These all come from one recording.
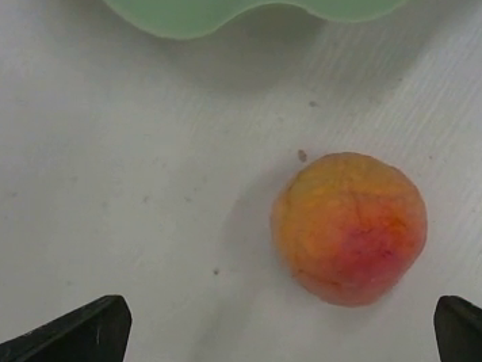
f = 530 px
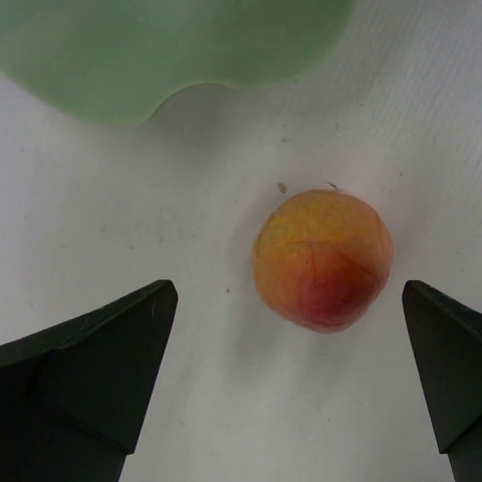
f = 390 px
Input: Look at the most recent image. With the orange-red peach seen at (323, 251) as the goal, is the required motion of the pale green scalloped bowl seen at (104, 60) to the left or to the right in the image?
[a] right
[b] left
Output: a
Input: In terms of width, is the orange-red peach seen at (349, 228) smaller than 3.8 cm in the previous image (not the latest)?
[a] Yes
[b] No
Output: b
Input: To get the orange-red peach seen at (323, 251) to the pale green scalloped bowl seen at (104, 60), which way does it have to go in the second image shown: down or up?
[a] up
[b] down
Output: a
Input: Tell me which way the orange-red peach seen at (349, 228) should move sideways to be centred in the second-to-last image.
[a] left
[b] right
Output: a
